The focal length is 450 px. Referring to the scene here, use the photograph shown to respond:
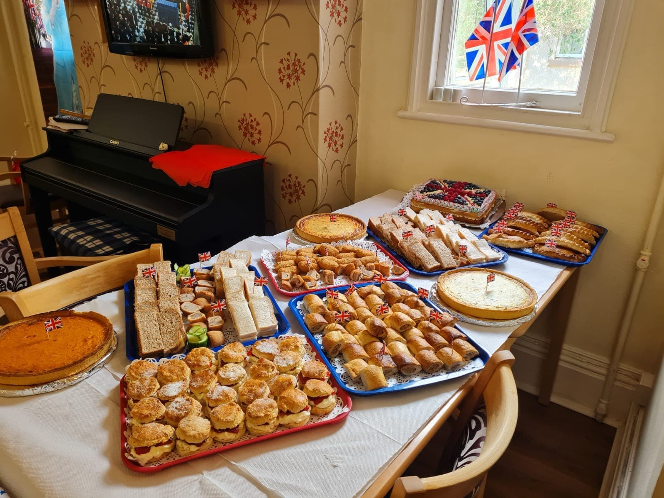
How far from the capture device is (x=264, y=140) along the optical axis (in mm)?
2471

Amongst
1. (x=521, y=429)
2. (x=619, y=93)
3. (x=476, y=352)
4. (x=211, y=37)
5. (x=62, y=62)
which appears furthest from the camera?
(x=62, y=62)

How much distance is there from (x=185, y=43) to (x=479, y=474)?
2.50 metres

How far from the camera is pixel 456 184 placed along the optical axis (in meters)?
2.02

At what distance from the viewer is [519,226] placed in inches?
68.1

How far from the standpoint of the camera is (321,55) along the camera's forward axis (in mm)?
2088

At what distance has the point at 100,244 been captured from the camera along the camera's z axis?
237 centimetres

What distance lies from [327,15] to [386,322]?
5.07 ft

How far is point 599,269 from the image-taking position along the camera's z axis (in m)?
1.90

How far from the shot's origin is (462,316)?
4.05 ft

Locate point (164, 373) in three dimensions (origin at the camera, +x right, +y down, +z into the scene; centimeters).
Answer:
(-35, 26, 94)

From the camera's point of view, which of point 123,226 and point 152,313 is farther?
point 123,226

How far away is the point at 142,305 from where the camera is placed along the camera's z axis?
1.17m

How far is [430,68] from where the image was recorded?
2086 mm

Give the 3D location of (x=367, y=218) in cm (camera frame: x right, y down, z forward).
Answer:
(15, -13, 194)

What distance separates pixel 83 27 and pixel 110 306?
280cm

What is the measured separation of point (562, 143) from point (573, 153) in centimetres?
6

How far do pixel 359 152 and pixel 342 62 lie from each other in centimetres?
47

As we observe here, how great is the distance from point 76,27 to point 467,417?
11.9ft

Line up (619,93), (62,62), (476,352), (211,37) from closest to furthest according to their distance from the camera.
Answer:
(476,352)
(619,93)
(211,37)
(62,62)

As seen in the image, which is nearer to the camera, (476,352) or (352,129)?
(476,352)

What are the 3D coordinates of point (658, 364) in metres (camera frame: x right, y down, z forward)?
(1.29, 0.46, 1.79)

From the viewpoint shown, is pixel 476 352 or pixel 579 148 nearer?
pixel 476 352
